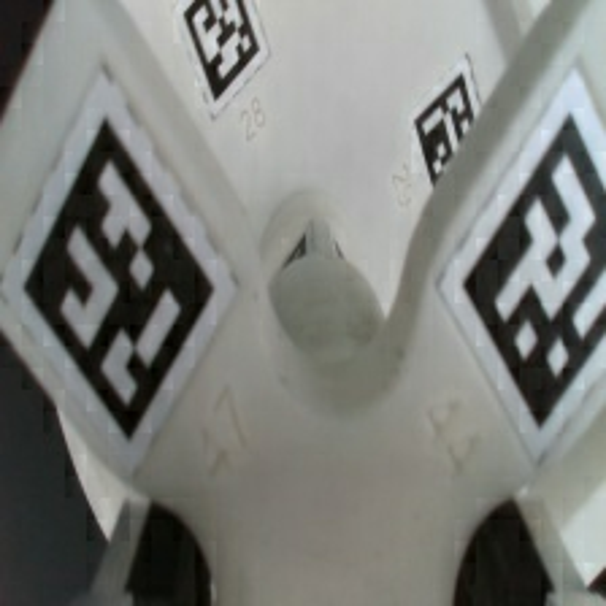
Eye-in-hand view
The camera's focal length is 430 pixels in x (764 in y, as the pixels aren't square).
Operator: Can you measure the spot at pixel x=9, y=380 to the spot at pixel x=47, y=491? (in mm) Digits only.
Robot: 32
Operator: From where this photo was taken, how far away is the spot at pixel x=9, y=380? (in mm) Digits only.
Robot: 179
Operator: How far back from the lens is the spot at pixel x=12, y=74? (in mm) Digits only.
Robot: 157
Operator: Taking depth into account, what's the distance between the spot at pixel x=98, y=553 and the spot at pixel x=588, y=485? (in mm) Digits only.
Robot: 209
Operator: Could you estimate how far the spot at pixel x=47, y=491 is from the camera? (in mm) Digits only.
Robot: 189
